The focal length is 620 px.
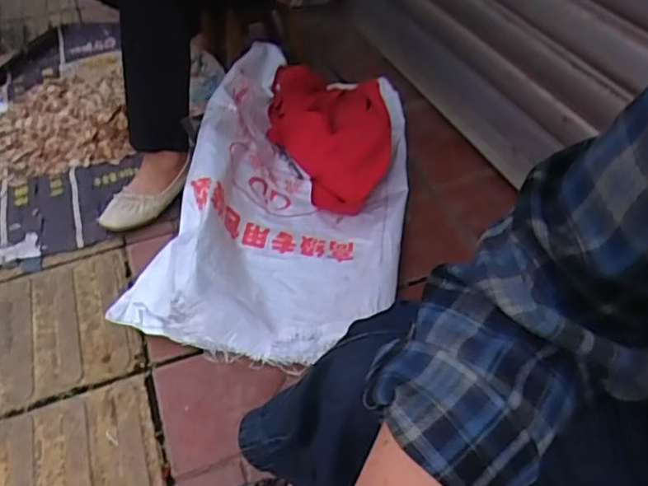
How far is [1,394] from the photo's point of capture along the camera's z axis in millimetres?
951

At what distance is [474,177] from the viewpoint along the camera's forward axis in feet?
4.198

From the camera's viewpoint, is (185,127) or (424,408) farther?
(185,127)

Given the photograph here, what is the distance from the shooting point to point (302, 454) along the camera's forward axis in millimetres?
527

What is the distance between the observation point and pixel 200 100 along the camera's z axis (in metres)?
1.631

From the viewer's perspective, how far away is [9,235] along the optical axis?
4.025 feet

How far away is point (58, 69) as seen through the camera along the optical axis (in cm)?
169.1

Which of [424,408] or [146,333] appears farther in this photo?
[146,333]

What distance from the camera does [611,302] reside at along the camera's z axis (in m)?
0.311

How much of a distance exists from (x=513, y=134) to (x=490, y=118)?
57 millimetres

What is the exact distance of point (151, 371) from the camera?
96.8cm

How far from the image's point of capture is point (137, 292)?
99.6 centimetres

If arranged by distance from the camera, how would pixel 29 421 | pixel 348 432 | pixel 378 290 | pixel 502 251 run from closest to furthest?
1. pixel 502 251
2. pixel 348 432
3. pixel 29 421
4. pixel 378 290

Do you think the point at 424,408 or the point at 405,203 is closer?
the point at 424,408

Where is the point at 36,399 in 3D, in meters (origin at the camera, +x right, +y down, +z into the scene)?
(-0.439, 0.240, 0.940)

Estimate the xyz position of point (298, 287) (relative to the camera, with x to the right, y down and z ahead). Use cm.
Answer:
(-4.3, 7.6, 106.0)

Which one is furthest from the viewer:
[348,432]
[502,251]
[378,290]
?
[378,290]

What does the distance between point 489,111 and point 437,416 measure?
3.329 feet

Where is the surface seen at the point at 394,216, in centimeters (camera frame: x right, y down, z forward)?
(13.7, -5.2, 119.9)

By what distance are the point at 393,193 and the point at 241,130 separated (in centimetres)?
36.7

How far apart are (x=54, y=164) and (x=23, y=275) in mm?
342

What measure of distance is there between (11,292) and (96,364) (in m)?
0.271

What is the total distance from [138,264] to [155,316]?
21.8 centimetres
